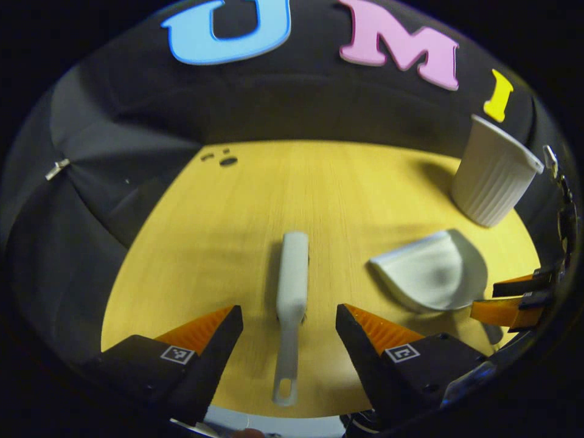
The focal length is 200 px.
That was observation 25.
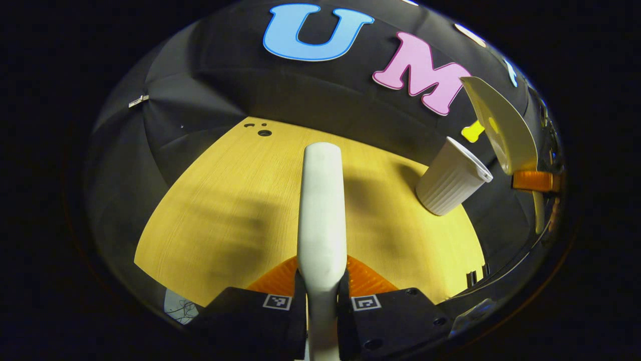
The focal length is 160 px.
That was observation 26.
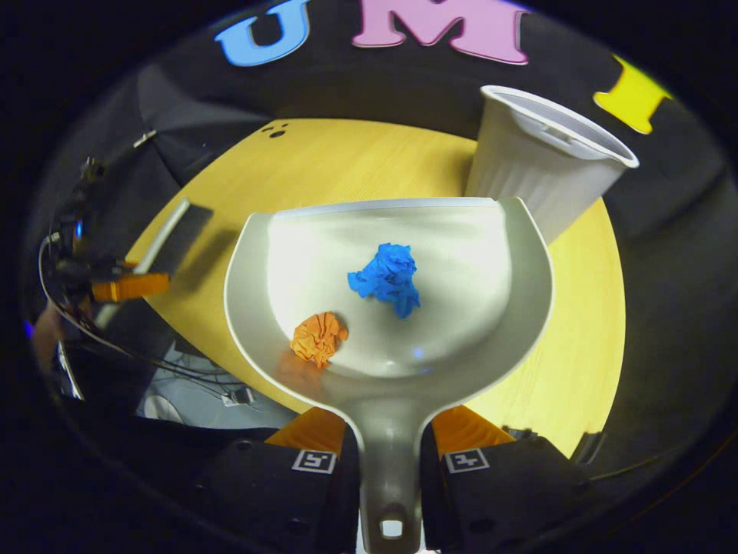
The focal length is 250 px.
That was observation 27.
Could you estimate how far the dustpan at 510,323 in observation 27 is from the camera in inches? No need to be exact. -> Roughly 5 inches from the viewpoint.
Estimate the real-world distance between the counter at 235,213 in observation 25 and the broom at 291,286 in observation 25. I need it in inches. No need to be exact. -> Approximately 9 inches.
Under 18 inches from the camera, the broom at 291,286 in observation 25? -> Yes.
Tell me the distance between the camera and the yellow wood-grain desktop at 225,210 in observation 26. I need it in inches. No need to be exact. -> That's 11 inches.
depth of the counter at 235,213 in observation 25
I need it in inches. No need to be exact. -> It's about 15 inches away.
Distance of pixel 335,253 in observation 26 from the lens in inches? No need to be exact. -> Its depth is about 4 inches.
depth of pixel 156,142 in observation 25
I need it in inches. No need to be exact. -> I'd estimate 20 inches.
